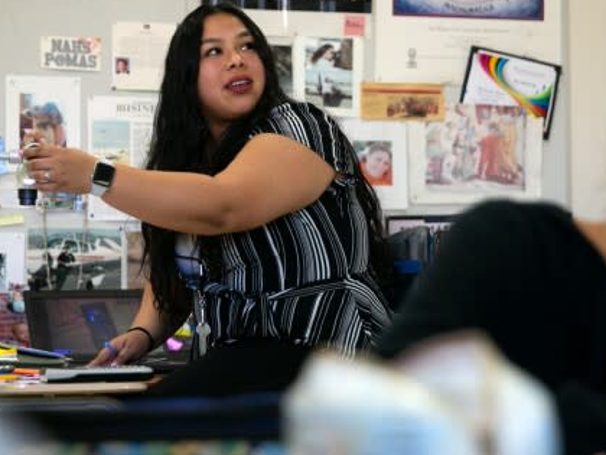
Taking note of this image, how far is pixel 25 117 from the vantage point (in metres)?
3.33

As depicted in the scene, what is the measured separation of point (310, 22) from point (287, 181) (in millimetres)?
1269

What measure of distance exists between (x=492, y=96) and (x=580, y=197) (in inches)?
14.2

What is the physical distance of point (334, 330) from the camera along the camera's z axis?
2260mm

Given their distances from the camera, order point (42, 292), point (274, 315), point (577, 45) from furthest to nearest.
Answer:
point (577, 45), point (42, 292), point (274, 315)

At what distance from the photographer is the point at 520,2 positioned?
11.8 feet

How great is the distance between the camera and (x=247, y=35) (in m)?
2.59

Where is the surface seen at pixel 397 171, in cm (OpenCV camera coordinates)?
(25, -15, 350)

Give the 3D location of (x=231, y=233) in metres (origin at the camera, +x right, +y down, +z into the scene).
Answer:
(-0.13, 0.01, 2.37)

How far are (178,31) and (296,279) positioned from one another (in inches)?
24.4

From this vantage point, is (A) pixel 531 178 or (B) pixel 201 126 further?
(A) pixel 531 178

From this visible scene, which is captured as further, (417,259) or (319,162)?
(417,259)

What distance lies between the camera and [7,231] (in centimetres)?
331

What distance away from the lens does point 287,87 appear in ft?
11.3

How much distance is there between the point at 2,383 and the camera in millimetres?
2278

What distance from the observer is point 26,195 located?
7.72 ft

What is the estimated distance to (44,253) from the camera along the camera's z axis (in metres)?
3.32

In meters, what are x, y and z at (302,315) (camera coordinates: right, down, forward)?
(0.00, 0.15, 2.27)

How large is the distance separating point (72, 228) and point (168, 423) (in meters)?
2.50

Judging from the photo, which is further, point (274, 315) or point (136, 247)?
point (136, 247)

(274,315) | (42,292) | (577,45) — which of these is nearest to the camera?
(274,315)

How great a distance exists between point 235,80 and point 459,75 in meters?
1.15

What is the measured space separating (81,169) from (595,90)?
1737 mm
